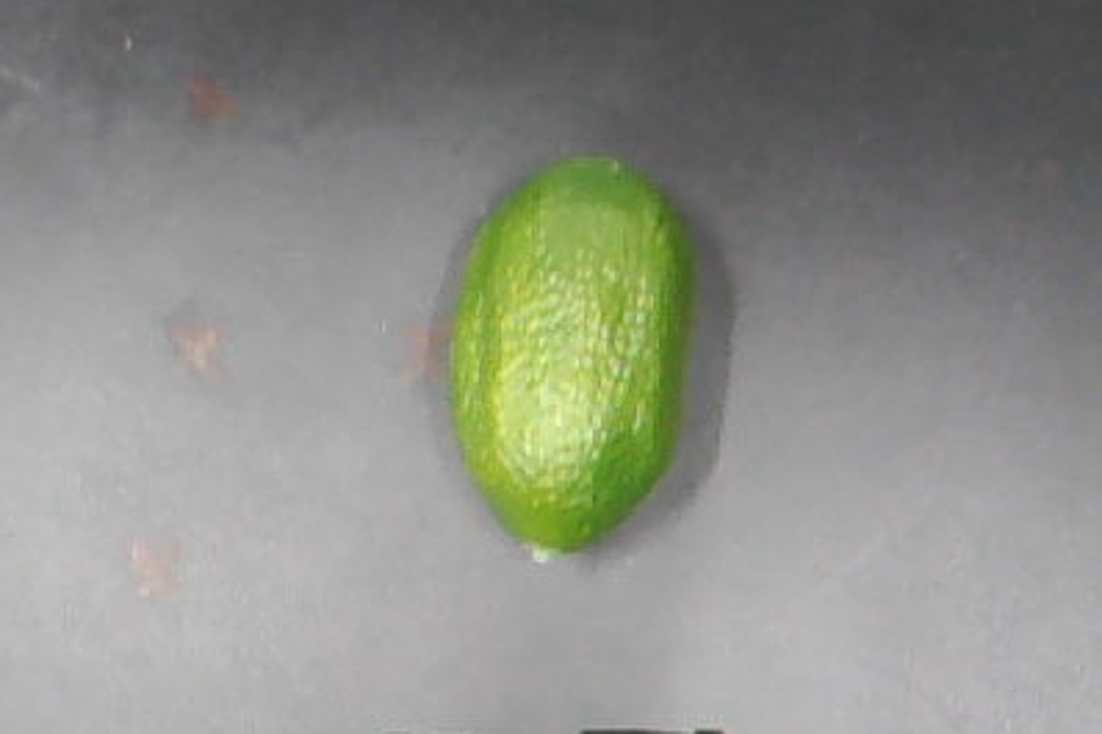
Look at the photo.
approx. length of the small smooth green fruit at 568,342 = 8.1 centimetres
